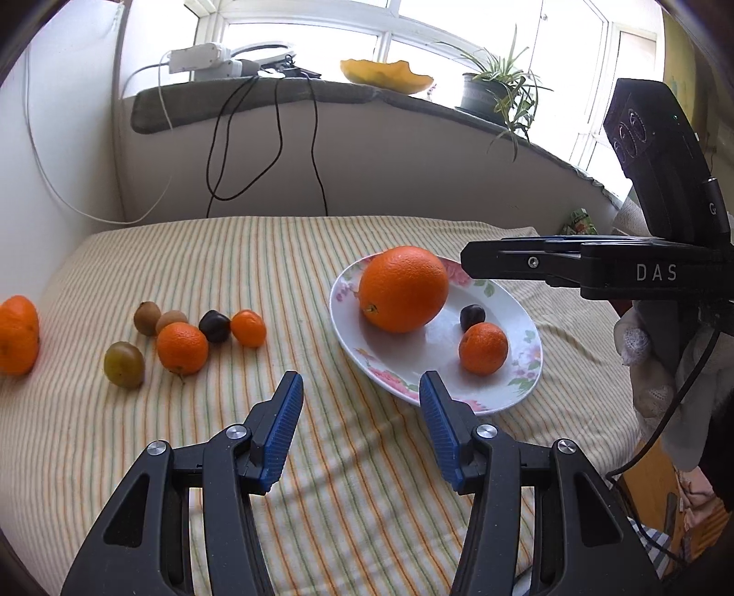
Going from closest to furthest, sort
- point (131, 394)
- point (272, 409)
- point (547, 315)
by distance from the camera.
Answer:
1. point (272, 409)
2. point (131, 394)
3. point (547, 315)

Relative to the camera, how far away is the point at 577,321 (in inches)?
11.86

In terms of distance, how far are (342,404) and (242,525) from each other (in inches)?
5.25

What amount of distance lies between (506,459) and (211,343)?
0.665 ft

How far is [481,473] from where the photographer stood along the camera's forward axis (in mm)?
62

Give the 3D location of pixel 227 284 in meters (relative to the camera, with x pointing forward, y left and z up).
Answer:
(0.241, 0.124, 0.018)

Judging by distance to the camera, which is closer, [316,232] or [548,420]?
[548,420]

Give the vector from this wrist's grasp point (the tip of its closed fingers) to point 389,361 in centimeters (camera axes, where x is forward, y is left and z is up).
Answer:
(6.1, -1.9, -0.4)

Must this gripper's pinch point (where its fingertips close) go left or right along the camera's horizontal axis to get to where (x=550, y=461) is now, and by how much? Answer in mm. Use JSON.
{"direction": "right", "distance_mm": 55}

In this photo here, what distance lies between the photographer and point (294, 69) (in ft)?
1.179

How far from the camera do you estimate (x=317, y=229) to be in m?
0.339

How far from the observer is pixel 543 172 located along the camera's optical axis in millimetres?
576

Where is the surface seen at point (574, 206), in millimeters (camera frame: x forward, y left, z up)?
(690, -694, 323)

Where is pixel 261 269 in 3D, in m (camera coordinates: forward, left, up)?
(0.263, 0.098, 0.034)

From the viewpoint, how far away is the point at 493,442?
0.223 feet

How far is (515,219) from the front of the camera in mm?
664

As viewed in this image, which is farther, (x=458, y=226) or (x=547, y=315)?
(x=458, y=226)

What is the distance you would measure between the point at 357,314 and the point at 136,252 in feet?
0.882

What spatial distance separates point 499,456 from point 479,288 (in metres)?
0.224

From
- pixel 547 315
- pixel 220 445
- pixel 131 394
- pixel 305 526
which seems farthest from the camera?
pixel 547 315

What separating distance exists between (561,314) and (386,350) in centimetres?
26.9

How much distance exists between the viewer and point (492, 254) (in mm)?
123

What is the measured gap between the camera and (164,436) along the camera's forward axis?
129 millimetres

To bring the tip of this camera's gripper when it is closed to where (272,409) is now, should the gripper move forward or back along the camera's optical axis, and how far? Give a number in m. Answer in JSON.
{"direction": "back", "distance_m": 0.043}

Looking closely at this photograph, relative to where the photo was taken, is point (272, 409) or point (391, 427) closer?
point (272, 409)

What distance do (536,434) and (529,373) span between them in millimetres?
51

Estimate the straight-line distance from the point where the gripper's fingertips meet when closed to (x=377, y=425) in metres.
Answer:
0.055
